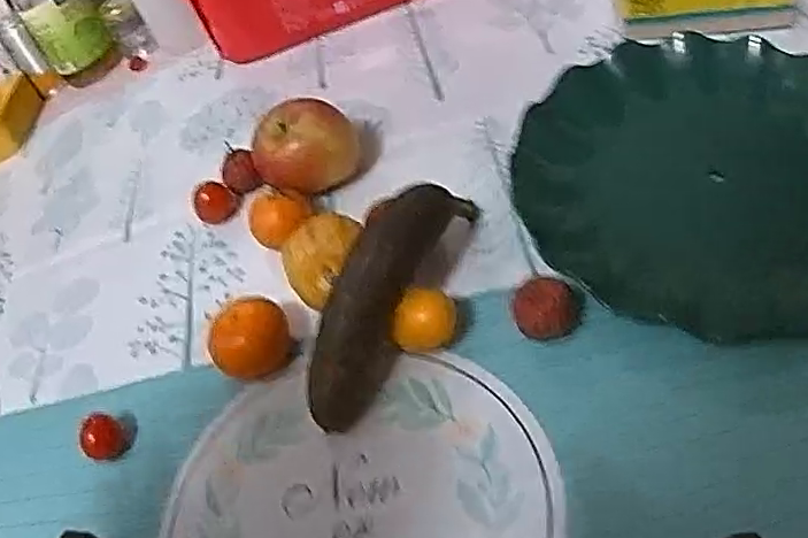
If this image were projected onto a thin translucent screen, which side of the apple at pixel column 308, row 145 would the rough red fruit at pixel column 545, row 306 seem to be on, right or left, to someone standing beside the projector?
right
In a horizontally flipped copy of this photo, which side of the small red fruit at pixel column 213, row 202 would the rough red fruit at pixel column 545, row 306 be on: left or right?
left
